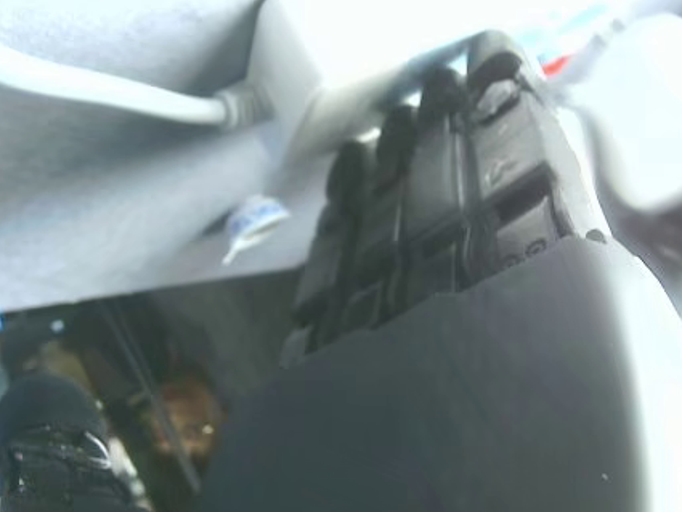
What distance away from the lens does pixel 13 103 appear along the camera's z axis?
0.132 metres

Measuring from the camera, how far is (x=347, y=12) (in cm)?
14.1

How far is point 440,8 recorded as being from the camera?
150 mm

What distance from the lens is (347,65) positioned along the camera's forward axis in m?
0.137

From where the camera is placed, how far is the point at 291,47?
0.140 meters

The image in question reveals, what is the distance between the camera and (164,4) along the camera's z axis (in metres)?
0.126

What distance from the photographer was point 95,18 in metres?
0.119
